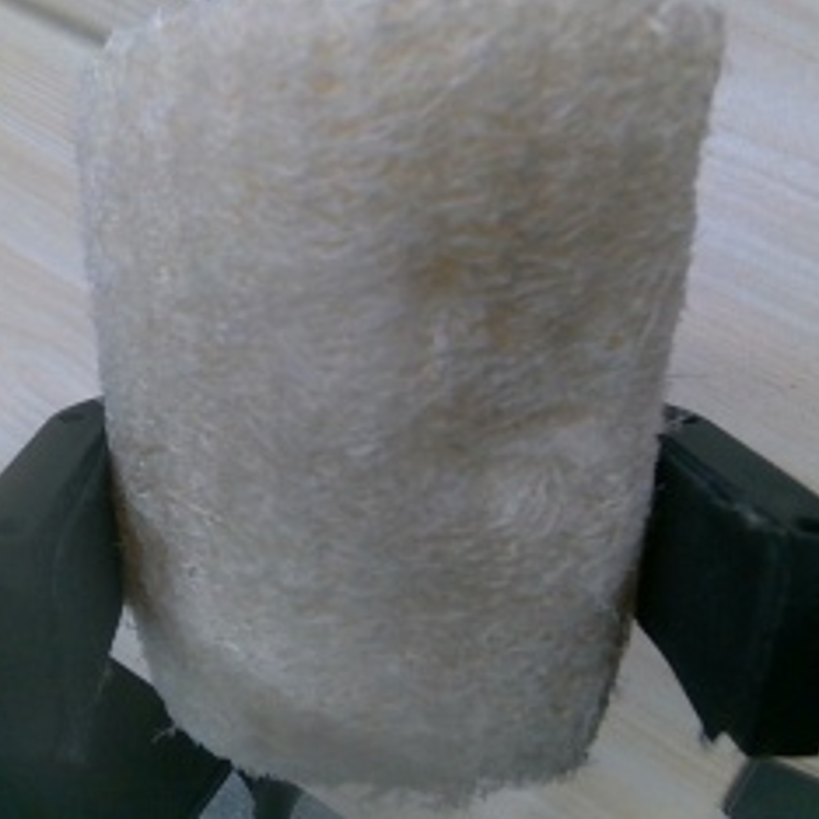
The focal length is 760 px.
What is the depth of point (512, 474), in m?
0.07
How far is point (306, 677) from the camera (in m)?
0.08
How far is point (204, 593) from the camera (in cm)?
7.7
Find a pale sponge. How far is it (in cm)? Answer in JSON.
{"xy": [390, 152], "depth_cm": 5.6}
